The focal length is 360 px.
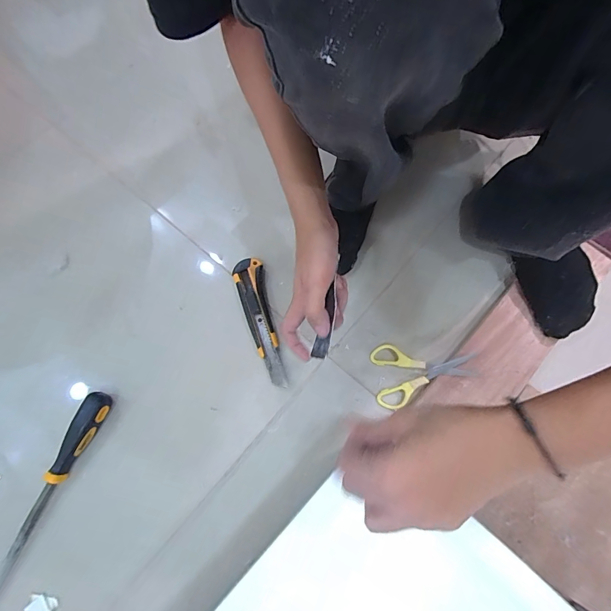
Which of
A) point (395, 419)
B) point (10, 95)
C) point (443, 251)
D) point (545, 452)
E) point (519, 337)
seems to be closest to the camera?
point (545, 452)

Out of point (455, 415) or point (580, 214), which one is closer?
point (455, 415)

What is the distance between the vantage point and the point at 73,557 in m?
0.392

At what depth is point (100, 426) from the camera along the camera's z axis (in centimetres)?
44.0

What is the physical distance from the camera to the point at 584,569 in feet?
1.230

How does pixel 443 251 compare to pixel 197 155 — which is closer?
pixel 443 251

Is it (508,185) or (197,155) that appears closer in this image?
(508,185)

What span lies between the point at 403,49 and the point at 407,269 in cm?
36.4

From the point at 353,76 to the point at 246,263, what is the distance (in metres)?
0.340

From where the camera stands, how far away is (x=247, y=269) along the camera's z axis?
48.7 cm

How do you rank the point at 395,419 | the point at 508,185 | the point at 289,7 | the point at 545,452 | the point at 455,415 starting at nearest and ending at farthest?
the point at 289,7, the point at 545,452, the point at 455,415, the point at 395,419, the point at 508,185

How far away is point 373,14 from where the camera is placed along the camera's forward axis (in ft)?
0.472

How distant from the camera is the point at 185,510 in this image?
16.17 inches

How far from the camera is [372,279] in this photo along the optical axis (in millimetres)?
497

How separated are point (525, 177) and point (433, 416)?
0.888 feet

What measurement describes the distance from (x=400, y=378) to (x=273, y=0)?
15.49 inches

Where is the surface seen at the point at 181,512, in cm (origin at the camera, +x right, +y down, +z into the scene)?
(-14.2, 23.6, 41.0)

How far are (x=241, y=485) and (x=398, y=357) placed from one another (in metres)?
0.242

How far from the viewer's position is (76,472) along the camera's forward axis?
42.1 centimetres

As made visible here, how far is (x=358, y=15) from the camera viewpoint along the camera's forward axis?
0.474 feet

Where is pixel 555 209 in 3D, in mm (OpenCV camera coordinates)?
(219, -84, 315)

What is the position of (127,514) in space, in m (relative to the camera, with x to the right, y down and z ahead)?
(-0.203, 0.239, 0.411)

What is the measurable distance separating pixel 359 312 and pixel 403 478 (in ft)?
0.891
